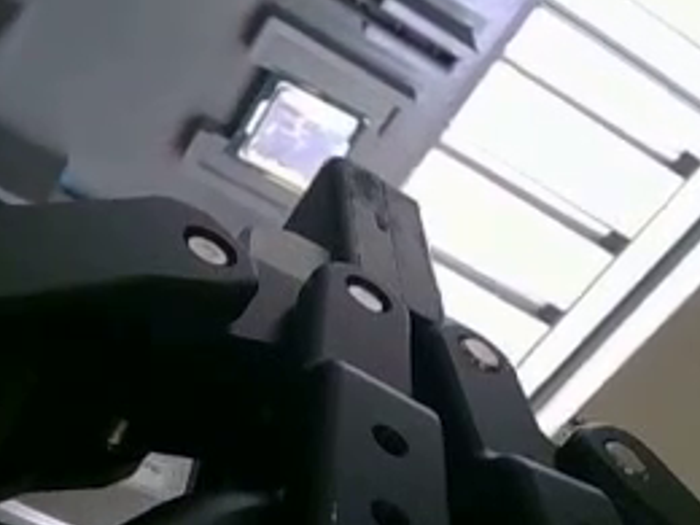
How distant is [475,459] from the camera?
105 millimetres

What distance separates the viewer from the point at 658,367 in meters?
1.447

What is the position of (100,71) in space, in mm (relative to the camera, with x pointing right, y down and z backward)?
(-85, -65, -359)

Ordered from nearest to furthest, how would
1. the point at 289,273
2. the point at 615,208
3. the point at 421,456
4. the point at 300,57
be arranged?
1. the point at 421,456
2. the point at 289,273
3. the point at 300,57
4. the point at 615,208

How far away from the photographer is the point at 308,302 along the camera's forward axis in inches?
4.62

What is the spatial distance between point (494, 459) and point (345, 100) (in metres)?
0.266

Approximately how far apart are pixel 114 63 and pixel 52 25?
24 mm

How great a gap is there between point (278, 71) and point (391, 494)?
0.279 metres

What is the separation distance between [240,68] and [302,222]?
215 mm

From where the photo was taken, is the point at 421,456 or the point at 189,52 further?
the point at 189,52

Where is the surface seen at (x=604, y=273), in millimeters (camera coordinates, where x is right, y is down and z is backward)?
(98, 4, -415)

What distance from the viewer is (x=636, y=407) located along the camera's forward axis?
4.871 feet

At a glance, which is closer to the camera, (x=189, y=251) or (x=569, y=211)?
(x=189, y=251)

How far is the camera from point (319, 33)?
0.351 meters

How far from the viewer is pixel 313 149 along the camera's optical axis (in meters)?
0.363

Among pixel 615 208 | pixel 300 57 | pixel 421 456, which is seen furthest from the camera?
pixel 615 208

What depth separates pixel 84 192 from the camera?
38.3cm

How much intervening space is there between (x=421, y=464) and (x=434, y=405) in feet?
0.081

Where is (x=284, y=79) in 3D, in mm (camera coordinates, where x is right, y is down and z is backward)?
(-22, -61, -351)

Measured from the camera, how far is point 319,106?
1.164 feet

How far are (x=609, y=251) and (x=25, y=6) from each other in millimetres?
231

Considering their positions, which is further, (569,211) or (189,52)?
(569,211)

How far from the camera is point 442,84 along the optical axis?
0.362 m
